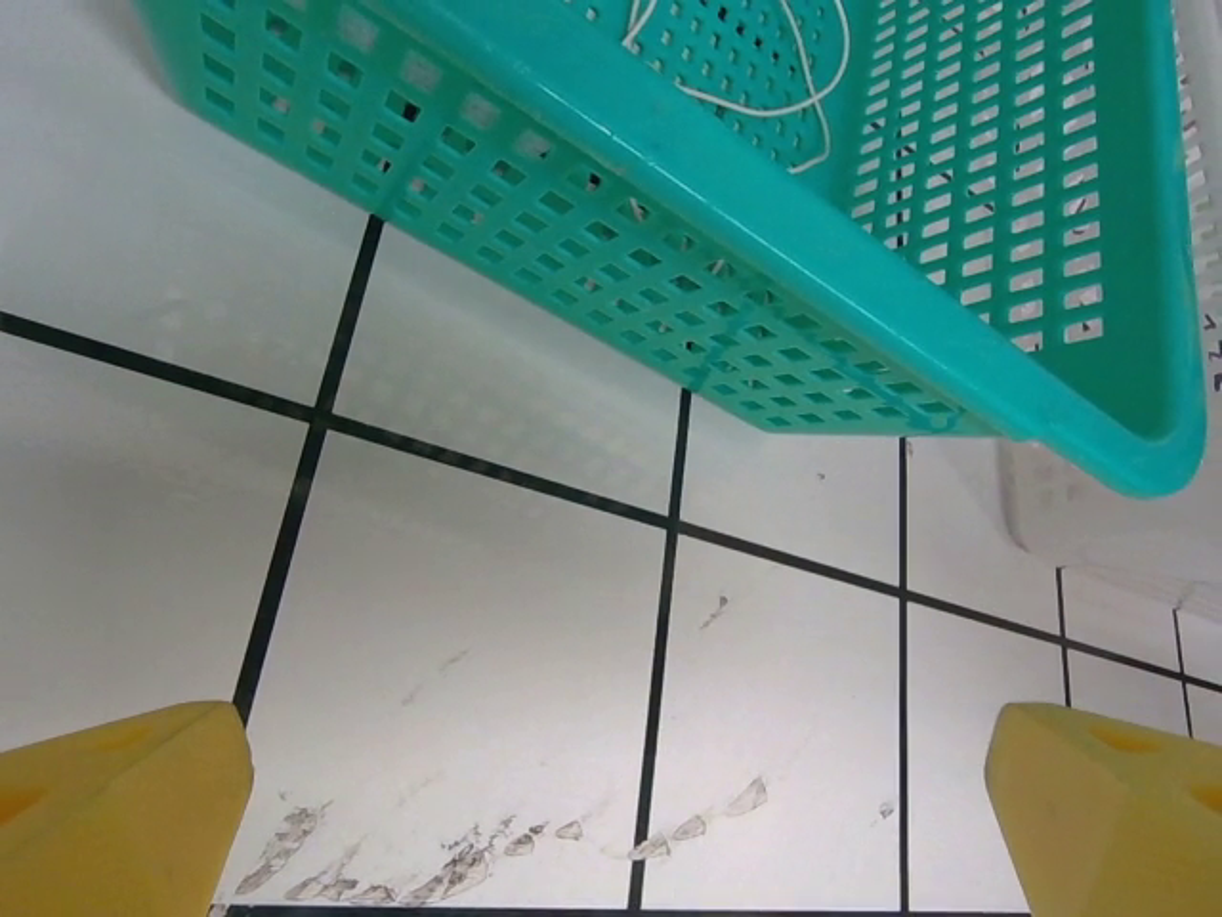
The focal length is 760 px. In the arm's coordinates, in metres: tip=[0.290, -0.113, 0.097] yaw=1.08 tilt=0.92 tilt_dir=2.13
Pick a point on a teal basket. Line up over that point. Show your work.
Teal basket: pixel (978, 272)
Where the gripper would land: (395, 720)
Offset right in the picture ≈ 0.146 m
Offset up in the picture ≈ 0.127 m
Picture right, in the arm's axes = (cos(yaw), sin(yaw)) = (cos(1.08), sin(1.08)) = (0.471, 0.882)
Picture up, in the arm's axes = (-sin(yaw), cos(yaw)) = (-0.882, 0.471)
Move = offset right × picture right + offset up × picture up = 0.146 × (0.471, 0.882) + 0.127 × (-0.882, 0.471) = (-0.043, 0.189) m
Goal = tip + move = (0.290, -0.113) + (-0.043, 0.189) = (0.247, 0.076) m
Length of the move = √((-0.043)² + 0.189²) = 0.194 m
Lined up before the move (within 0.02 m)? 0.194 ≥ 0.02, so no
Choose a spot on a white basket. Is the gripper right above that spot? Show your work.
White basket: pixel (1159, 545)
Where the gripper would land: (395, 720)
Offset right in the picture ≈ 0.229 m
Offset up in the picture ≈ 0.052 m
Picture right, in the arm's axes = (cos(yaw), sin(yaw)) = (cos(1.08), sin(1.08)) = (0.471, 0.882)
Picture up, in the arm's axes = (-sin(yaw), cos(yaw)) = (-0.882, 0.471)
Move = offset right × picture right + offset up × picture up = 0.229 × (0.471, 0.882) + 0.052 × (-0.882, 0.471) = (0.062, 0.226) m
Goal = tip + move = (0.290, -0.113) + (0.062, 0.226) = (0.352, 0.113) m
Length of the move = √(0.062² + 0.226²) = 0.234 m
Lined up (within 0.02 m)? 0.234 ≥ 0.02, so no
